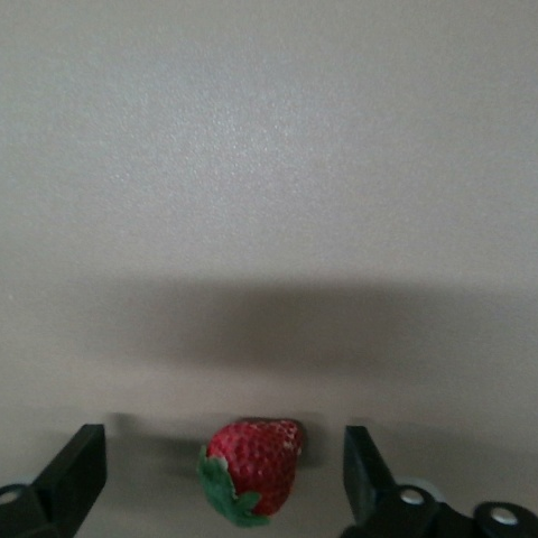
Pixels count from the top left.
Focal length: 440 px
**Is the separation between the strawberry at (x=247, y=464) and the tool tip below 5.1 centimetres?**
Yes.

